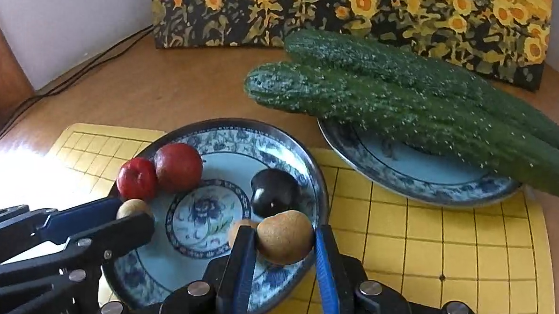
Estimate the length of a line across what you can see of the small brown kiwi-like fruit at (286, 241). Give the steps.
Physical size ≈ 2.2 cm
Opposite edges: (277, 214), (293, 263)
Size in pixels = √((293 - 277)² + (263 - 214)²) = 52 px
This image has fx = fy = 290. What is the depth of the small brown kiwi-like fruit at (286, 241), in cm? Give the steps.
Depth = focal length × physical size / size in pixels = 290 × 2.2 / 52 = 12.3 cm
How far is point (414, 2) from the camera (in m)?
0.24
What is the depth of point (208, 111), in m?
0.25
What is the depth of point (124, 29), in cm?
39.7
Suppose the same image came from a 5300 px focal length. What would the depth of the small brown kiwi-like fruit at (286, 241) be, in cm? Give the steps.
Depth = focal length × physical size / size in pixels = 5300 × 2.2 / 52 = 224.2 cm
